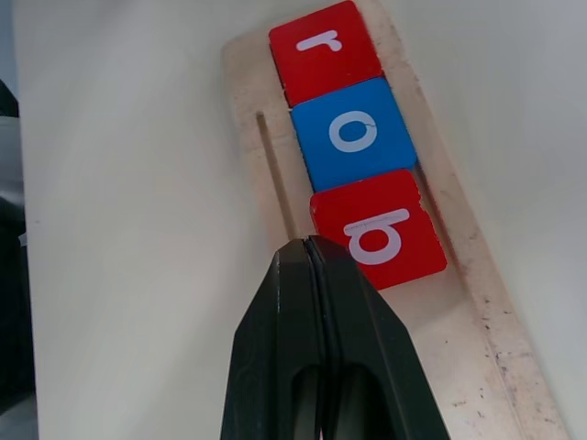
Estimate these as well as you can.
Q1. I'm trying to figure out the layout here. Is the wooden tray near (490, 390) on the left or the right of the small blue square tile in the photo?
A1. right

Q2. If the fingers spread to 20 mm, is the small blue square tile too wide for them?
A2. yes

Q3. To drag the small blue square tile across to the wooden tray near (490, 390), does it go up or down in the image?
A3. down

